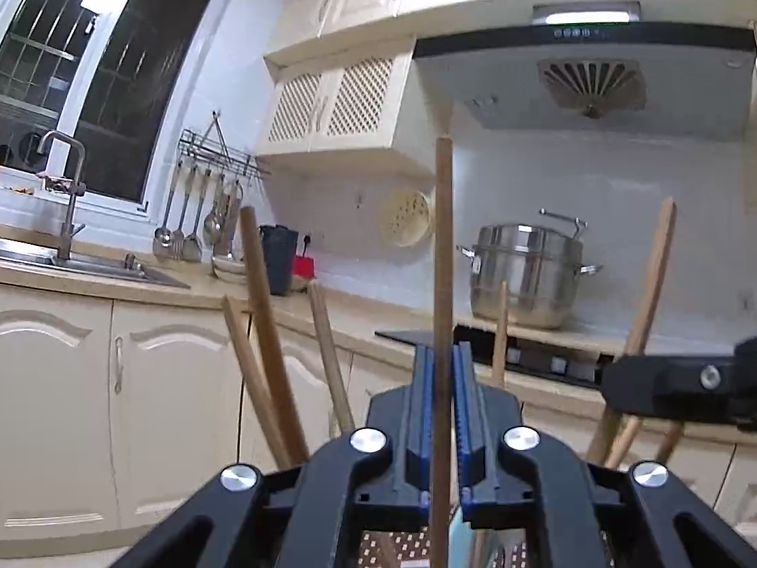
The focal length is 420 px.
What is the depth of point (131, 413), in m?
0.725
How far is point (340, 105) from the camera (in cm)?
132.0
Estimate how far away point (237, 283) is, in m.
1.282
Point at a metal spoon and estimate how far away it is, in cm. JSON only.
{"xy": [179, 238], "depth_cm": 126.6}
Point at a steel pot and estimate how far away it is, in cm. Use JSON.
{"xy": [537, 259], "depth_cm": 88.6}
